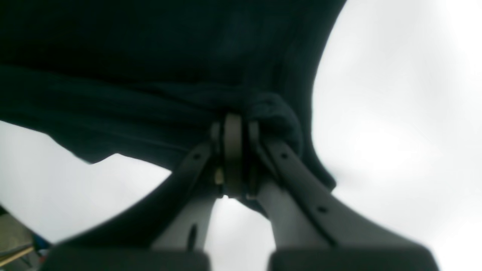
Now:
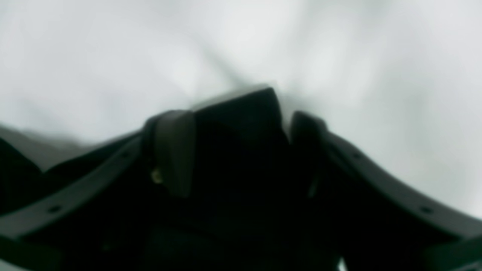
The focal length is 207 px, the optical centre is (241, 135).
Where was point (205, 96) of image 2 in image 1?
out of view
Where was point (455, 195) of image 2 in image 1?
out of view
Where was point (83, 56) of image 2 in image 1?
out of view
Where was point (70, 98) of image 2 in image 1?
out of view
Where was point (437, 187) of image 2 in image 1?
out of view
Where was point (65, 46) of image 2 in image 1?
out of view
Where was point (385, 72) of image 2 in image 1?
out of view
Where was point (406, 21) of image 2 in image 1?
out of view
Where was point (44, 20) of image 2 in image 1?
out of view
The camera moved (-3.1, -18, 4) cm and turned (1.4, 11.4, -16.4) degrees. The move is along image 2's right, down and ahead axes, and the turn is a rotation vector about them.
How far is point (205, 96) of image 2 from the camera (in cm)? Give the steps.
In image 1: out of view, so can't triangulate
Depth by eye ≈ 14.4 cm
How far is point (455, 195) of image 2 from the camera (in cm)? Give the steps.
In image 1: out of view, so can't triangulate
Depth by eye ≈ 12.5 cm
